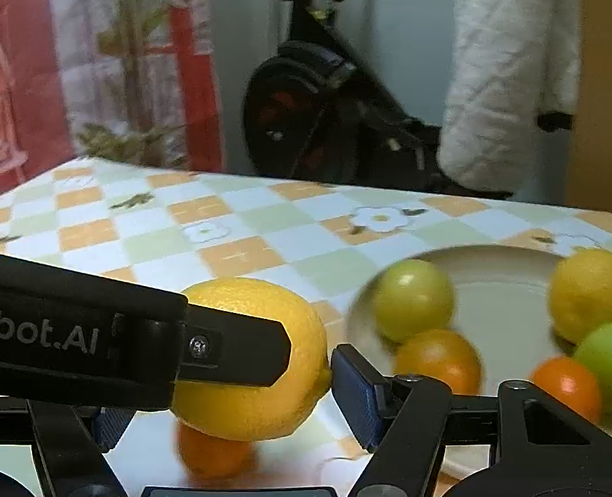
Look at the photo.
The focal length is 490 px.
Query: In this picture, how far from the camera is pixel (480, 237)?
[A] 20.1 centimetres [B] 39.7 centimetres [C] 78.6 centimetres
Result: [B] 39.7 centimetres
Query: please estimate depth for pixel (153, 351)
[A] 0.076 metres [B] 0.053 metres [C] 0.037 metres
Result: [A] 0.076 metres
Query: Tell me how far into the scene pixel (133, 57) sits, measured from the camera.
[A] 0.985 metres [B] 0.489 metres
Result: [A] 0.985 metres
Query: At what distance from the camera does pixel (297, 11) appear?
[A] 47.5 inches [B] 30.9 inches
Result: [A] 47.5 inches
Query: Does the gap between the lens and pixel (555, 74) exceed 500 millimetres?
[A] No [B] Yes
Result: [B] Yes
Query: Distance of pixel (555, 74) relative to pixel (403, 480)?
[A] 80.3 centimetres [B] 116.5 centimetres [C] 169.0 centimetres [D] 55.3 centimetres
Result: [A] 80.3 centimetres
